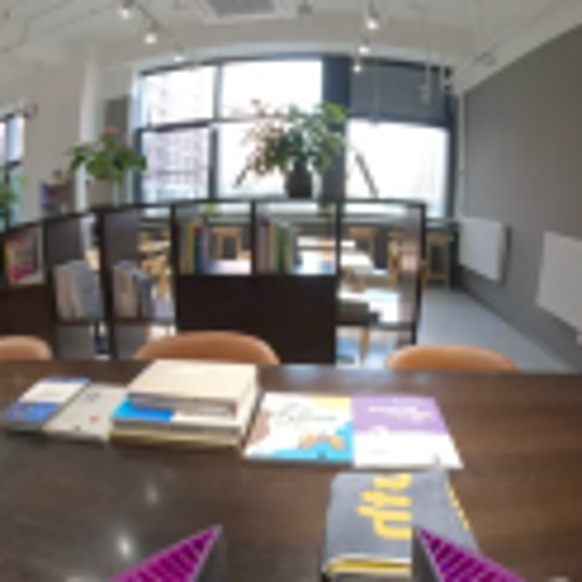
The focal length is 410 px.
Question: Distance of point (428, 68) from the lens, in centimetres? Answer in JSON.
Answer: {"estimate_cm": 525.6}

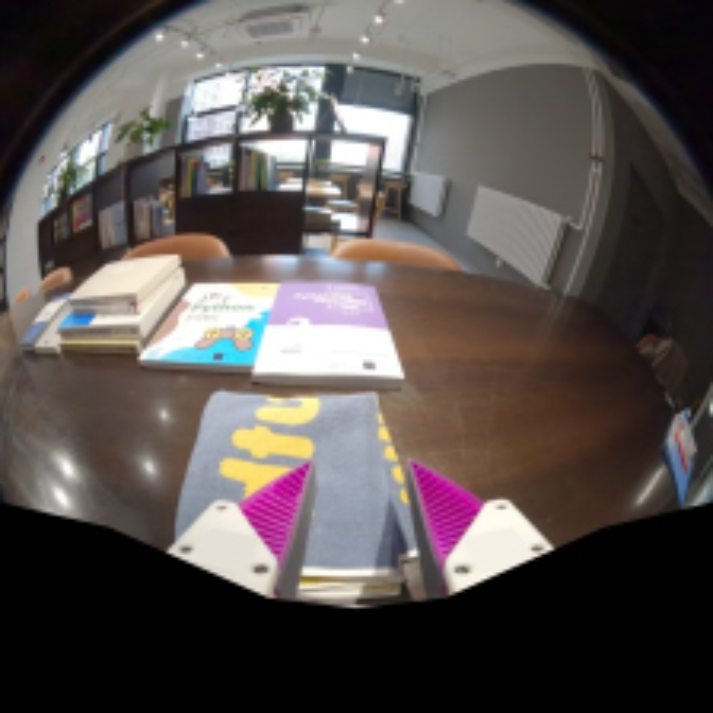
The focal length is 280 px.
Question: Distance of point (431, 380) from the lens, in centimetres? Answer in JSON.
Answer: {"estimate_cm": 37.0}

